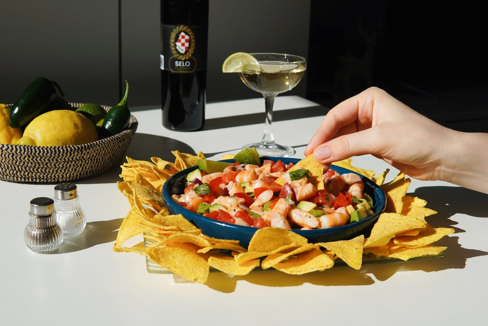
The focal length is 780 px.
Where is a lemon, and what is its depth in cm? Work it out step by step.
Location: (61, 129)
Edge pixels: (24, 130), (96, 128)
Span in the image = √((96 - 24)² + (130 - 128)²) = 72 px
Physical span ≈ 9.2 cm
Depth = focal length · physical span / span in the image = 780 · 9.2 / 72 = 99.7 cm
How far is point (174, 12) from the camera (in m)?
1.216
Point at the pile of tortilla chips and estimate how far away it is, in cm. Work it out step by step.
Location: (267, 241)
Edge pixels: (123, 224), (452, 231)
Span in the image = √((452 - 123)² + (231 - 224)²) = 329 px
Physical span ≈ 32.9 cm
Depth = focal length · physical span / span in the image = 780 · 32.9 / 329 = 78.0 cm
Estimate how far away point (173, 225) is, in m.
0.782
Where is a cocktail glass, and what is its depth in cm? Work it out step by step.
Location: (270, 86)
Edge pixels: (269, 156), (273, 53)
Span in the image = √((273 - 269)² + (156 - 53)²) = 103 px
Physical span ≈ 15.9 cm
Depth = focal length · physical span / span in the image = 780 · 15.9 / 103 = 120.4 cm
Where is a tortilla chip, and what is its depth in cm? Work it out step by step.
Location: (390, 228)
Edge pixels: (364, 241), (416, 219)
Span in the image = √((416 - 364)² + (241 - 219)²) = 56 px
Physical span ≈ 5.7 cm
Depth = focal length · physical span / span in the image = 780 · 5.7 / 56 = 79.4 cm
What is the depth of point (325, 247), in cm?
74.9
